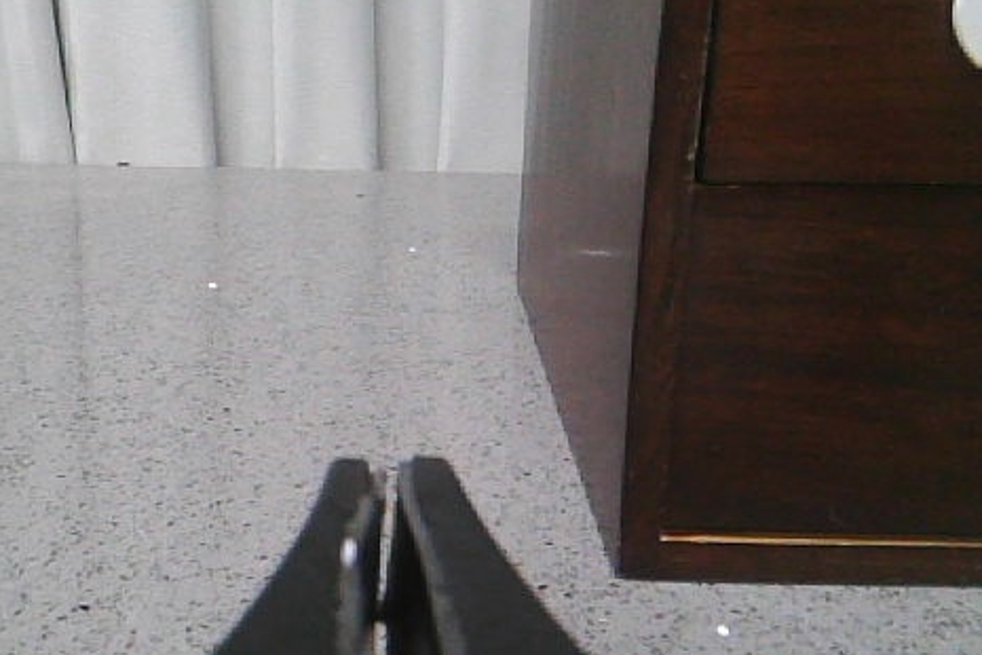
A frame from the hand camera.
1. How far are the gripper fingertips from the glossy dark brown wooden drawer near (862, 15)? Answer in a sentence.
The separation between the fingertips and the glossy dark brown wooden drawer near (862, 15) measures 7.8 in.
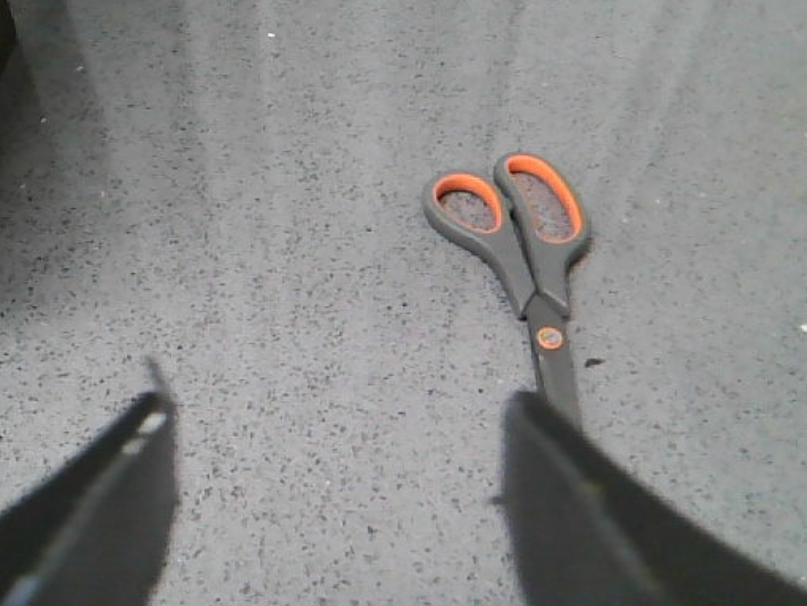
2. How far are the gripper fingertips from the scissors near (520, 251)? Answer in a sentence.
The separation between the fingertips and the scissors near (520, 251) measures 10.1 in.
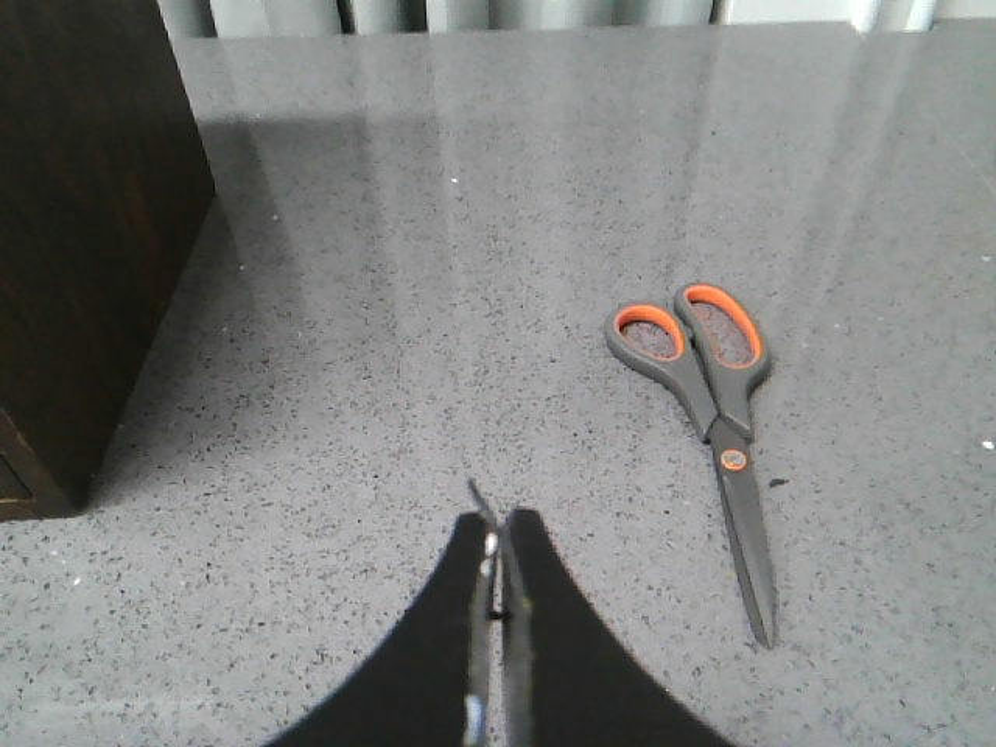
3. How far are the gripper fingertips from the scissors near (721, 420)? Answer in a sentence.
The separation between the fingertips and the scissors near (721, 420) measures 9.9 in.
